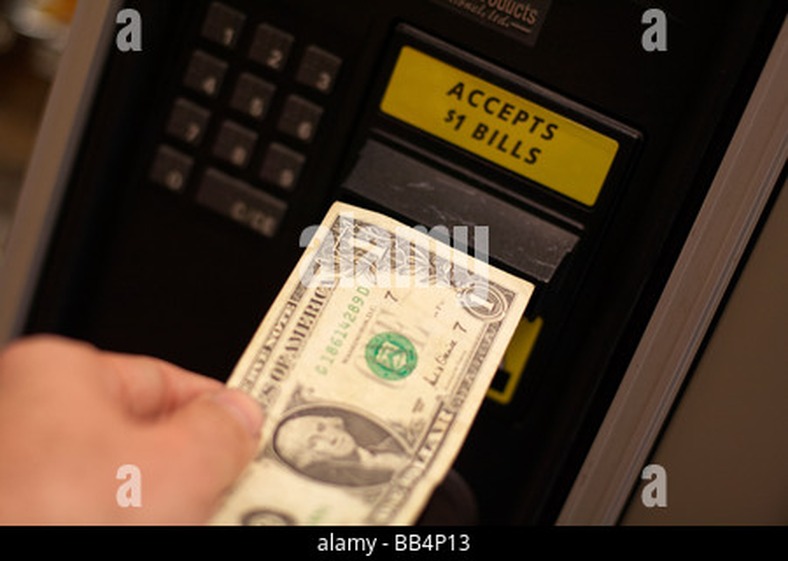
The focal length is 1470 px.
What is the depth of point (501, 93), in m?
0.463
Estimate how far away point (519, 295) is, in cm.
45.1
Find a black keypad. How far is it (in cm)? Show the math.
Location: (246, 116)
Edges: (221, 214), (272, 7)
Size in pixels = √((272 − 221)² + (214 − 7)²) = 213 px
Physical size ≈ 7.1 cm
Depth = focal length × physical size / size in pixels = 1470 × 7.1 / 213 = 49.0 cm
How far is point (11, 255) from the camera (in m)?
0.520
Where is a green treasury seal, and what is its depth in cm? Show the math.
Location: (391, 356)
Edges: (366, 346), (414, 369)
Size in pixels = √((414 − 366)² + (369 − 346)²) = 53 px
Physical size ≈ 1.6 cm
Depth = focal length × physical size / size in pixels = 1470 × 1.6 / 53 = 44.4 cm
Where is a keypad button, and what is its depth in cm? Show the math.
Location: (242, 202)
Edges: (200, 184), (281, 223)
Size in pixels = √((281 − 200)² + (223 − 184)²) = 90 px
Physical size ≈ 3.0 cm
Depth = focal length × physical size / size in pixels = 1470 × 3.0 / 90 = 49.0 cm
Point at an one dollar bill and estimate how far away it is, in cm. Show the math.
Location: (370, 376)
Edges: (286, 523), (440, 242)
Size in pixels = √((440 − 286)² + (523 − 242)²) = 320 px
Physical size ≈ 9.9 cm
Depth = focal length × physical size / size in pixels = 1470 × 9.9 / 320 = 45.5 cm
